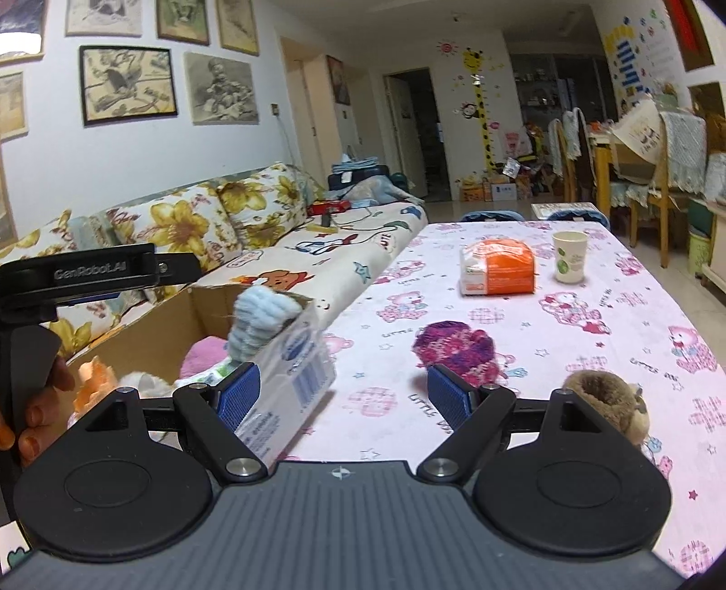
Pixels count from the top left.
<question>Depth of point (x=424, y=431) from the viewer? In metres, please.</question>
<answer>Roughly 0.275 m.</answer>
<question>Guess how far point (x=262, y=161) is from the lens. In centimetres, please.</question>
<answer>Roughly 194.0 cm.</answer>
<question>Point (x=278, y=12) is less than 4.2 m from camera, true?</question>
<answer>Yep.</answer>
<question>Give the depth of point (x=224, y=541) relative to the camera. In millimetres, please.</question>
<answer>Roughly 37 mm.</answer>
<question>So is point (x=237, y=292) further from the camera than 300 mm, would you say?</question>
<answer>Yep.</answer>
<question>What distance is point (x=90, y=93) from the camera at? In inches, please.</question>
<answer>Roughly 34.9 in.</answer>
